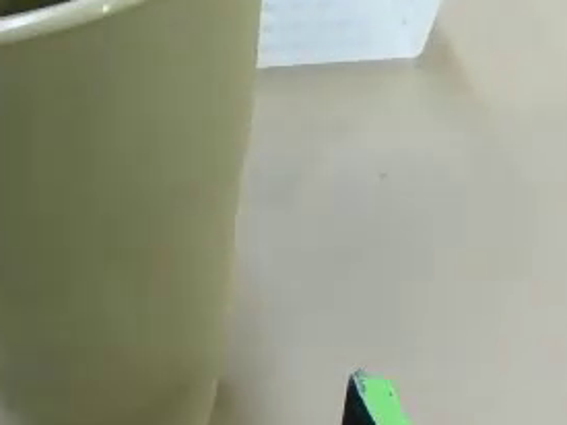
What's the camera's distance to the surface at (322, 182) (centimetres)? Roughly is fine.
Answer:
Roughly 28 centimetres.
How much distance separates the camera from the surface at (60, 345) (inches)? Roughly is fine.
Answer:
Close to 5 inches.
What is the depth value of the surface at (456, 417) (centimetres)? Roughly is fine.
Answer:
Its depth is about 22 centimetres.
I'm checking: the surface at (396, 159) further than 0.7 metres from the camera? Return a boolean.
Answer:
false
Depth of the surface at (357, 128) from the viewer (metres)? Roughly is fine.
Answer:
Estimated at 0.30 metres.
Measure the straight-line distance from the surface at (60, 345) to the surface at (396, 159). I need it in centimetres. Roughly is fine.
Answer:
Straight line: 19 centimetres.
